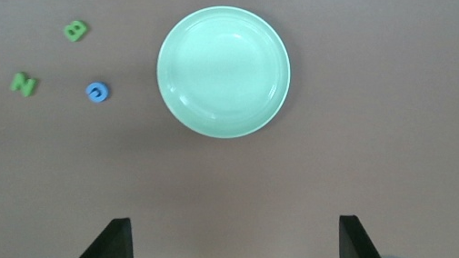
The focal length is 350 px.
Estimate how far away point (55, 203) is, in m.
0.60
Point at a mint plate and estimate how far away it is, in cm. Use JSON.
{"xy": [224, 72], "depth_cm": 54.6}
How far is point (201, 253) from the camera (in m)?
0.62
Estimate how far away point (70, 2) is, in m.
0.53
